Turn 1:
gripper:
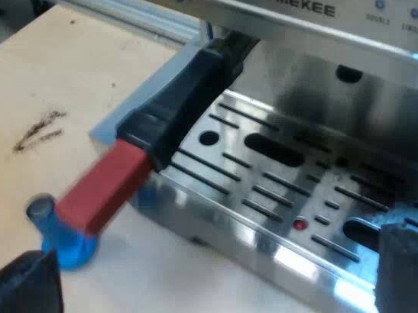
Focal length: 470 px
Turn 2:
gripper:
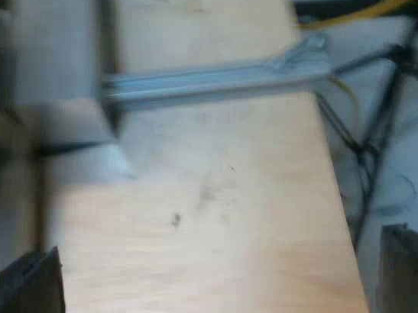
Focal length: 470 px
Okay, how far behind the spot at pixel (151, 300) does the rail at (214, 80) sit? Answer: 3.5 in
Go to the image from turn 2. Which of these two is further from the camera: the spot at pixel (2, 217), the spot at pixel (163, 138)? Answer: The spot at pixel (163, 138)
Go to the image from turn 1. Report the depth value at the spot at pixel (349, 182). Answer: 14.5 in
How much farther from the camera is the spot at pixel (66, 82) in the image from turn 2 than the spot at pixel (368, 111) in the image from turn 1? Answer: 3.1 in
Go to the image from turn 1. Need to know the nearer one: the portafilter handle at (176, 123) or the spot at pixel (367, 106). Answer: The portafilter handle at (176, 123)
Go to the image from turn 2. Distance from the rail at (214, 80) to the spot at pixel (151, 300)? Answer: 9.5 in
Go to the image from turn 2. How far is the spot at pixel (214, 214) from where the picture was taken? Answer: 18.2 in
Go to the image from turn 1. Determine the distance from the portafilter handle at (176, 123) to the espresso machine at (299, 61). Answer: 5.7 in
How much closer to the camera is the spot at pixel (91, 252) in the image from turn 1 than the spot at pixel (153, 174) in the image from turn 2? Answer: 2.8 in
